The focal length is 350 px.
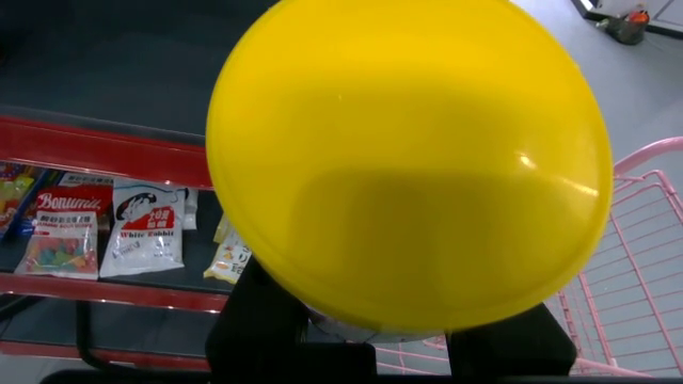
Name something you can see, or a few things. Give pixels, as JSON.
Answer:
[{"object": "pink wire cart", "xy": [640, 256]}]

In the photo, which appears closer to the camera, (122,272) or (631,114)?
(122,272)

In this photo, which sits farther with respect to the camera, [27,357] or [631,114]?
[631,114]

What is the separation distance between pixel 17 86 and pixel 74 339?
33.37 inches

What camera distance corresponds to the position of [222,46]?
383 millimetres

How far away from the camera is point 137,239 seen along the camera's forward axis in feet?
2.06

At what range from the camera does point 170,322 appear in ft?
3.07

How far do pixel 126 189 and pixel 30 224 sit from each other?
16.9 cm

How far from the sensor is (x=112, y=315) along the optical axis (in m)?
0.92

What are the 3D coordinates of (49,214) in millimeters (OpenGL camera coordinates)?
(-512, -40, -618)

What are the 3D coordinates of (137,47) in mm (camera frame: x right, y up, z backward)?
(-206, 148, -355)

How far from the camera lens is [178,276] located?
634 millimetres

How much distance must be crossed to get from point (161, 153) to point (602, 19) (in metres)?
3.43

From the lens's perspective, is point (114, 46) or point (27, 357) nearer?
point (114, 46)

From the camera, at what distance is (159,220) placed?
64.4 centimetres

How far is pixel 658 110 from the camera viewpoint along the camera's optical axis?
7.374 ft

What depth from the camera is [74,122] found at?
0.933 ft

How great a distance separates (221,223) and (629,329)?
1.46 meters
